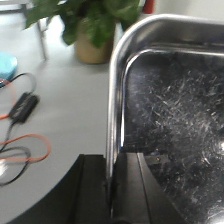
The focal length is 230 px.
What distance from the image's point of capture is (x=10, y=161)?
116.1 cm

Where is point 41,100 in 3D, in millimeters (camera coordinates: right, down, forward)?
(-422, -66, 1373)

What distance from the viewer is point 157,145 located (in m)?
0.259

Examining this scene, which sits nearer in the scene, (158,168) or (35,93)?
(158,168)

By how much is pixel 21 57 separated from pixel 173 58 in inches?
59.23

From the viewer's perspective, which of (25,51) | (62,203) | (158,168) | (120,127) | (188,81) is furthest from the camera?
(25,51)

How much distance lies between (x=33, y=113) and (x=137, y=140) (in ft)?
3.894

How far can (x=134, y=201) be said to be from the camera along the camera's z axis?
81 mm

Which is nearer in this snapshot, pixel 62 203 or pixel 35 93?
pixel 62 203

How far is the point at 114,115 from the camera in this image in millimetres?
166

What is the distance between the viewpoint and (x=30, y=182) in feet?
3.661

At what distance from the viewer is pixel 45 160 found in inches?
46.50

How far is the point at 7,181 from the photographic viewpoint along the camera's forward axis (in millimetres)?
1109

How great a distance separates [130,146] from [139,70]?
7.6cm

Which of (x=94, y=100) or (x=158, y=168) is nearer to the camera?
(x=158, y=168)

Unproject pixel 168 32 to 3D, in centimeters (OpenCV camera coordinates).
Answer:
(5.0, -7.1, 20.4)

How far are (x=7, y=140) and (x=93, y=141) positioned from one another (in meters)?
0.452

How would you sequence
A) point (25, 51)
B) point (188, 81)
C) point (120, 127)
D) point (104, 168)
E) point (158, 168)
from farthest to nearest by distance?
point (25, 51) > point (188, 81) > point (158, 168) > point (120, 127) > point (104, 168)

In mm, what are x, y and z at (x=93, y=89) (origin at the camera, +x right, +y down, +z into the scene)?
(-120, -140, 1443)

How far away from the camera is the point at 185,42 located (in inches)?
9.49

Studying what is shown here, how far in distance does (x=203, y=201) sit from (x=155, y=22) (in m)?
0.167

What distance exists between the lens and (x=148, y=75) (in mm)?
246

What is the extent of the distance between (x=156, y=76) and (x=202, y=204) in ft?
0.438
